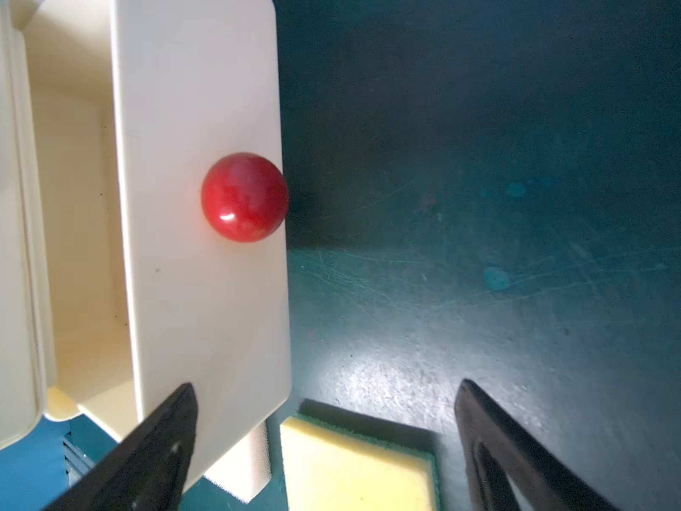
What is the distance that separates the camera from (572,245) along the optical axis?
15.1 cm

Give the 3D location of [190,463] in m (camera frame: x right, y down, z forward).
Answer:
(-0.049, 0.063, 0.092)

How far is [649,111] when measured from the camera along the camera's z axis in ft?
0.439

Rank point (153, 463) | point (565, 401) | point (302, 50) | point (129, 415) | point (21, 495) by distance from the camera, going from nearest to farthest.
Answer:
point (153, 463) → point (129, 415) → point (565, 401) → point (302, 50) → point (21, 495)

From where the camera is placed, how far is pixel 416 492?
0.595ft

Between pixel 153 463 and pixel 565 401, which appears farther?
pixel 565 401

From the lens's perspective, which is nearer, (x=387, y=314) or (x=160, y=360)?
(x=160, y=360)

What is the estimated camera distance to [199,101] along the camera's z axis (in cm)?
9.7

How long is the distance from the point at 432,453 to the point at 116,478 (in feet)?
0.613

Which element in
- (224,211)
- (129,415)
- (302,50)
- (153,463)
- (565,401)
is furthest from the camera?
(302,50)

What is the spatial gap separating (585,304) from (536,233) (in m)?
0.038

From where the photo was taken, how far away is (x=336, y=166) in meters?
0.210

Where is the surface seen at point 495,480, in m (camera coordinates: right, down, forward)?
(0.043, 0.058, 0.086)

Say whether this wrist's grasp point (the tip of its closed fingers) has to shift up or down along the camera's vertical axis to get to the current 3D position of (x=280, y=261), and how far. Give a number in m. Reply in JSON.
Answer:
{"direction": "up", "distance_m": 0.045}

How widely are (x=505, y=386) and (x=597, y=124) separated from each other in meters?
0.132

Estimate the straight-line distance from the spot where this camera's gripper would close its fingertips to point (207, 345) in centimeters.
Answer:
4.5

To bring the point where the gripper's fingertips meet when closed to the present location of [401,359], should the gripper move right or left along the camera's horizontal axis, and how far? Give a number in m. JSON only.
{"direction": "right", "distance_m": 0.047}

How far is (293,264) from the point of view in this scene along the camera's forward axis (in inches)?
9.36

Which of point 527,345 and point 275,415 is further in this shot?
point 275,415

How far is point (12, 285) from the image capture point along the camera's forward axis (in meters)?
0.116

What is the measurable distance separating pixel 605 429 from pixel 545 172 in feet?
0.395

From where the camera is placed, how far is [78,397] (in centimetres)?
14.1

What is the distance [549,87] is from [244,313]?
0.587ft

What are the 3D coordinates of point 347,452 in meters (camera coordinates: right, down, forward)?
(0.004, 0.125, 0.202)

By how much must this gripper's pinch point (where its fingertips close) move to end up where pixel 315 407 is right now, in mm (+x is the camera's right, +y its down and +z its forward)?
(-15, 69, 141)

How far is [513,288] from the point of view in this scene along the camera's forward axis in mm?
165
